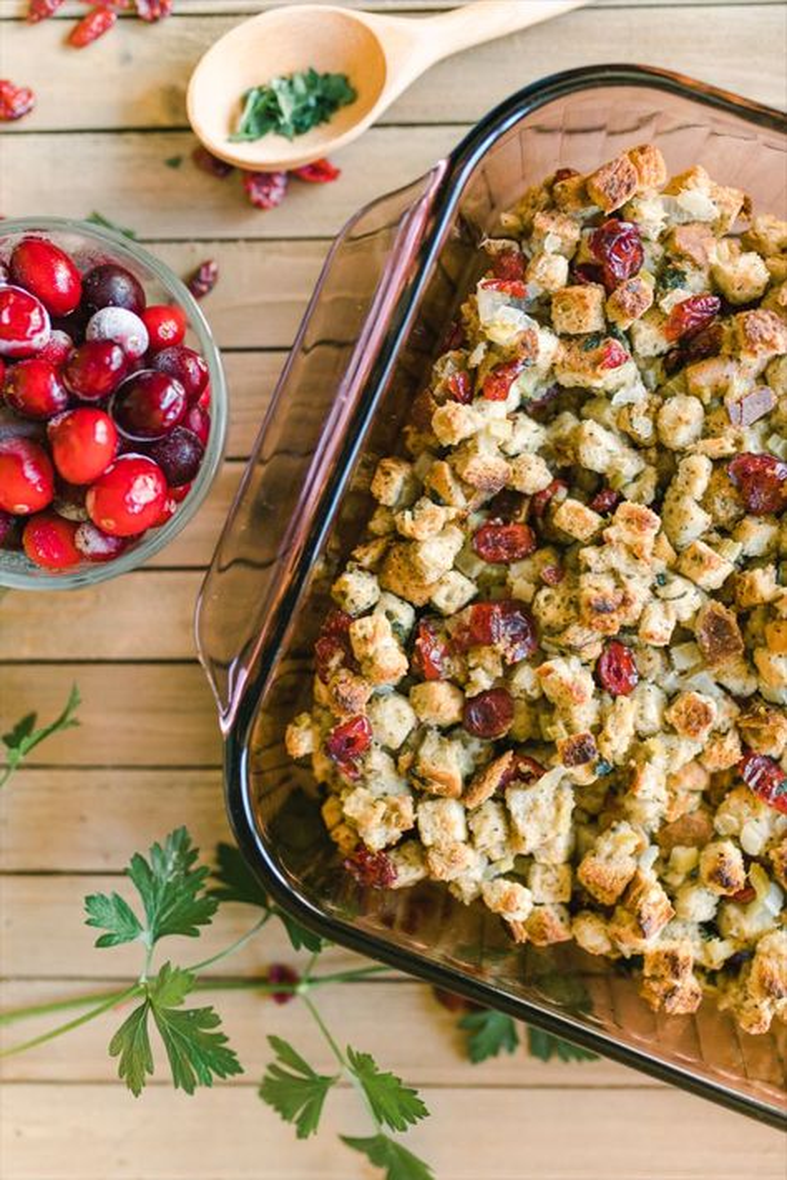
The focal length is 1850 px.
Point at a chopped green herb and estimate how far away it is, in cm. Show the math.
Pixel: (293, 105)
Edges: (229, 136), (351, 85)
Size in pixels = √((351 − 229)² + (136 − 85)²) = 132 px
Real size ≈ 3.9 cm
Distance = focal length × real size ÷ size in pixels = 1850 × 3.9 ÷ 132 = 54.7 cm
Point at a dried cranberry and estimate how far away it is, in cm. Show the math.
Pixel: (618, 251)
Edges: (615, 218), (616, 286)
Size in pixels = √((616 − 615)² + (286 − 218)²) = 68 px
Real size ≈ 1.7 cm
Distance = focal length × real size ÷ size in pixels = 1850 × 1.7 ÷ 68 = 46.2 cm
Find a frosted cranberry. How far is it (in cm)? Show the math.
Pixel: (128, 497)
Edges: (103, 530), (153, 462)
Size in pixels = √((153 − 103)² + (530 − 462)²) = 84 px
Real size ≈ 2.2 cm
Distance = focal length × real size ÷ size in pixels = 1850 × 2.2 ÷ 84 = 48.5 cm
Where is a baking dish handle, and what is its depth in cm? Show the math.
Pixel: (306, 435)
Edges: (221, 724), (435, 166)
Size in pixels = √((435 − 221)² + (724 − 166)²) = 598 px
Real size ≈ 16.9 cm
Distance = focal length × real size ÷ size in pixels = 1850 × 16.9 ÷ 598 = 52.3 cm
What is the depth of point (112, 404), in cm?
49.1
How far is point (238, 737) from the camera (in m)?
0.483
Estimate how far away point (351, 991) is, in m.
0.564
